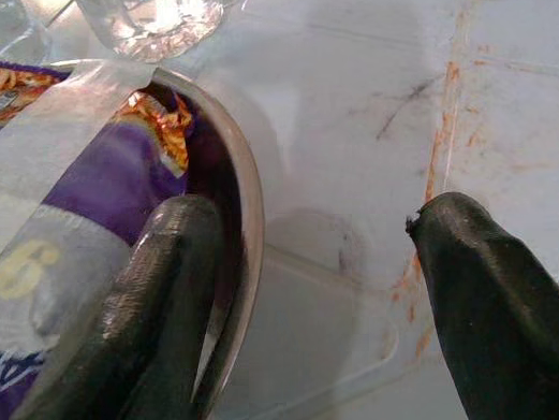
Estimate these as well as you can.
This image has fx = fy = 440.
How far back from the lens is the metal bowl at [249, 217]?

4.4 inches

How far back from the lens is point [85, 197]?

4.1 inches

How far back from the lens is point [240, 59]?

7.8 inches

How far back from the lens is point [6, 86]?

5.5 inches

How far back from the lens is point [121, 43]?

7.8 inches

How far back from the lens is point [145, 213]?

4.3 inches

